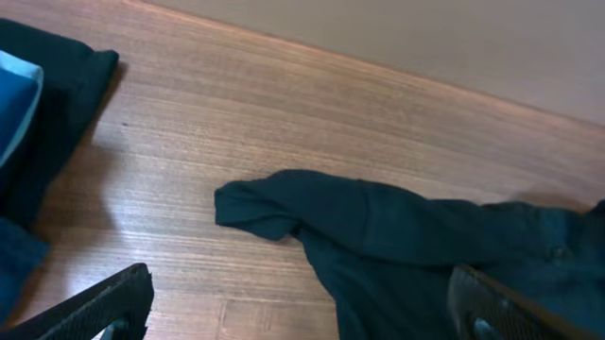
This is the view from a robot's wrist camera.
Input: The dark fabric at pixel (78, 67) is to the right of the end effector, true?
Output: No.
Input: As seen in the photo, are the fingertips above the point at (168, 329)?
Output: Yes.
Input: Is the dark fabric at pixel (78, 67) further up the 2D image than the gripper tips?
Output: Yes.
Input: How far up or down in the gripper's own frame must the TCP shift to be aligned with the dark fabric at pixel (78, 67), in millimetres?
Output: Move the gripper 35 millimetres up.
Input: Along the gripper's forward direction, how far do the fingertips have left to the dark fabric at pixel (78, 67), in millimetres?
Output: Roughly 215 millimetres ahead of the tips.
